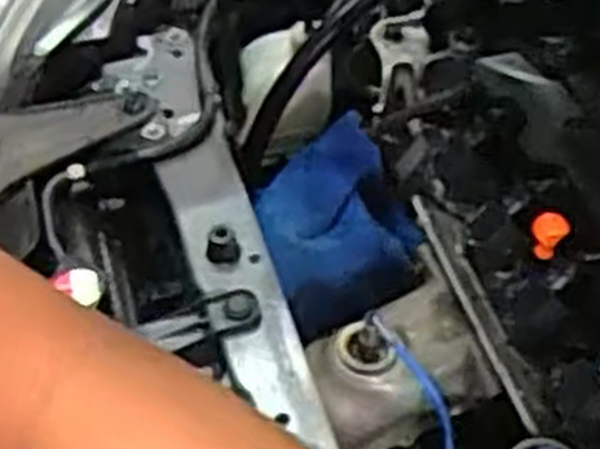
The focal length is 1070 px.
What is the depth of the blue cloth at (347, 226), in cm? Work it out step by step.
Endpoints: (299, 149), (378, 308)
Actual span ≈ 17.3 cm
Apparent span = √((378 - 299)² + (308 - 149)²) = 178 px
Distance = focal length · actual span / apparent span = 1070 · 17.3 / 178 = 104.0 cm
